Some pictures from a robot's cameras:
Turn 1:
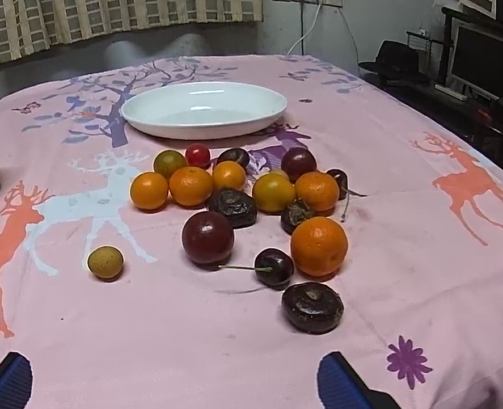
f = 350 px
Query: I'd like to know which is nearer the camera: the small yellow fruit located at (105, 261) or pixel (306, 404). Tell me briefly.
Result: Looks like pixel (306, 404).
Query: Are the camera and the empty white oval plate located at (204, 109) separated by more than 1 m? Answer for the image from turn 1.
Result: Nope
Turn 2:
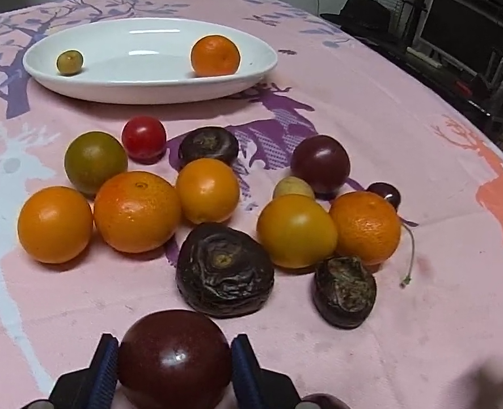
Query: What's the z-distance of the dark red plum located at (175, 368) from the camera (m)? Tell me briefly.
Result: Around 0.098 m.
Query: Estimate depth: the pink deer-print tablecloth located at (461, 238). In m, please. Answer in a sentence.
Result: That's 0.237 m.
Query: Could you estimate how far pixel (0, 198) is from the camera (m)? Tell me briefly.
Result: Close to 0.174 m.
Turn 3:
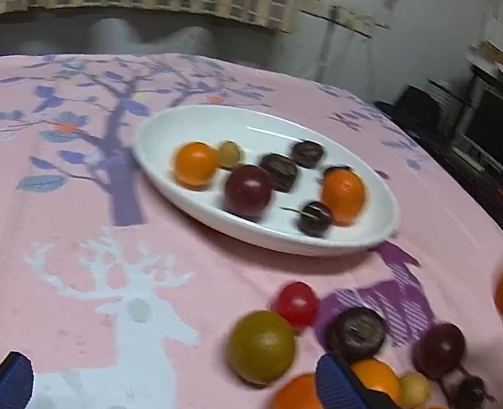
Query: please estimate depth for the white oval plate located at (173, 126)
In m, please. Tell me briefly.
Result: Close to 0.356 m.
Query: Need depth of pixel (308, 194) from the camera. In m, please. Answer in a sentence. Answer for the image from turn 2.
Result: I'd estimate 0.196 m.
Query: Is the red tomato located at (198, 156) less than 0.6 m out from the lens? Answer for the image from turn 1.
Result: Yep
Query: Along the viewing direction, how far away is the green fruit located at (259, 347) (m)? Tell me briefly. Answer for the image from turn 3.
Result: 0.157 m.
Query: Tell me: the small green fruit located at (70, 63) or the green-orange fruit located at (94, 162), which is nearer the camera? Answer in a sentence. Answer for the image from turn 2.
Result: The green-orange fruit is the nearer one.
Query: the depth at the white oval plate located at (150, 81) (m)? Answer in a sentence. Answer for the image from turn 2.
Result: That's 0.231 m.
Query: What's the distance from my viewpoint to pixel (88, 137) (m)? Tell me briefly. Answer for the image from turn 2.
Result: Estimated at 0.179 m.
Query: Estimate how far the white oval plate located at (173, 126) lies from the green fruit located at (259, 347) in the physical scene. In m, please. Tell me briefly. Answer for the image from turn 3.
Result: Somewhere around 0.263 m.
